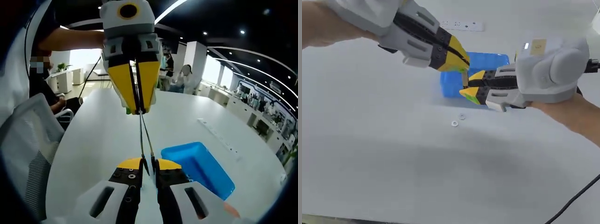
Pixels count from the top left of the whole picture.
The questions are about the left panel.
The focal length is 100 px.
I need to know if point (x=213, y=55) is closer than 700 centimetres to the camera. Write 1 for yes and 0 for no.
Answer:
1
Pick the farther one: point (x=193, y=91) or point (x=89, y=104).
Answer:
point (x=193, y=91)
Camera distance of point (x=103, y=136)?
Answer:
~27 centimetres
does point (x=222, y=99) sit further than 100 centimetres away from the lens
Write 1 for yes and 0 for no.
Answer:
1
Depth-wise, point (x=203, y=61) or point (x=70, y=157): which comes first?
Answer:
point (x=70, y=157)
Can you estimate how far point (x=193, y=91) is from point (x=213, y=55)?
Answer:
~355 centimetres
